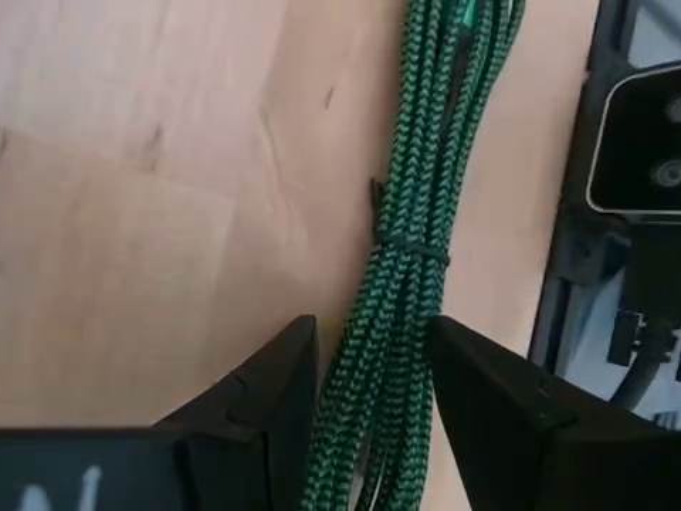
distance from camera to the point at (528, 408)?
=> 6.4 cm
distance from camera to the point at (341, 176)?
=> 11.6 cm
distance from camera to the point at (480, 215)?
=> 14.1 cm
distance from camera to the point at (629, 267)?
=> 13.5 cm
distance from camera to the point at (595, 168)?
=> 14.0 cm
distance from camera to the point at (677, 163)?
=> 12.3 cm
